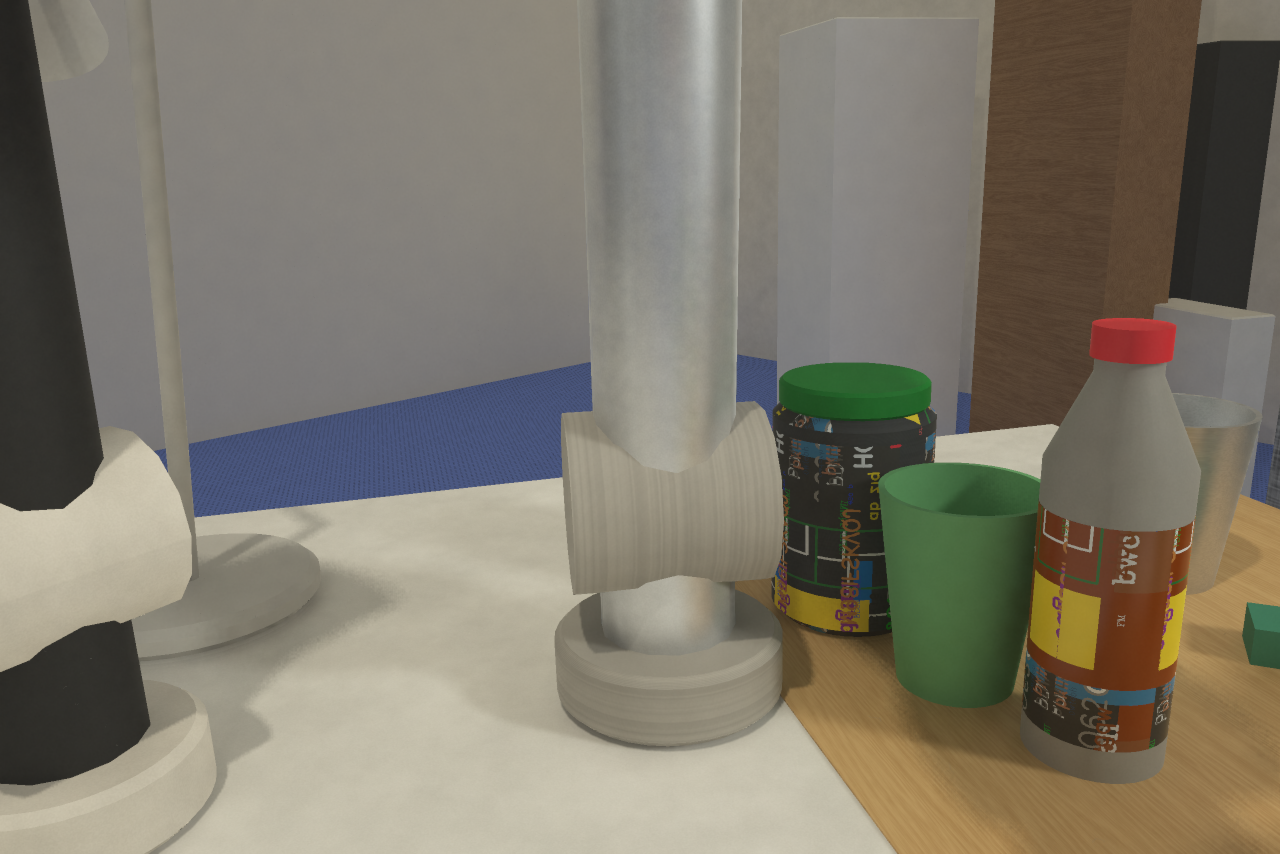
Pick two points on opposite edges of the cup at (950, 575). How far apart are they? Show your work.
Real size ≈ 12.1 cm
Edge pixels: (940, 704), (960, 463)
Size in the image = sqrt((960 - 940)^2 + (704 - 463)^2) = 242 px
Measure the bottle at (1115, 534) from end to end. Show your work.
Real size ≈ 19.3 cm
Edge pixels: (1093, 780), (1135, 318)
Size in the image = sqrt((1135 - 1093)^2 + (780 - 318)^2) = 464 px
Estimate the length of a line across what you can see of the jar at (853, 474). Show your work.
Real size ≈ 15.2 cm
Edge pixels: (853, 636), (854, 362)
Size in the image = sqrt((854 - 853)^2 + (636 - 362)^2) = 274 px
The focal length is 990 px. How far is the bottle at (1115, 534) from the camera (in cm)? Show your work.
Depth = focal length * real size / size in the image = 990 * 19.3 / 464 = 41.2 cm
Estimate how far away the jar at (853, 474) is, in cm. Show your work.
Depth = focal length * real size / size in the image = 990 * 15.2 / 274 = 54.9 cm
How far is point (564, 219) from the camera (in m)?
4.22
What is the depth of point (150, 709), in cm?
42.9
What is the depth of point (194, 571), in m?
0.60
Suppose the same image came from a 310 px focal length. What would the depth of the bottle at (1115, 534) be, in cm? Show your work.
Depth = focal length * real size / size in the image = 310 * 19.3 / 464 = 12.9 cm
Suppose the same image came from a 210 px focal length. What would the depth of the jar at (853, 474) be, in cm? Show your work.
Depth = focal length * real size / size in the image = 210 * 15.2 / 274 = 11.6 cm
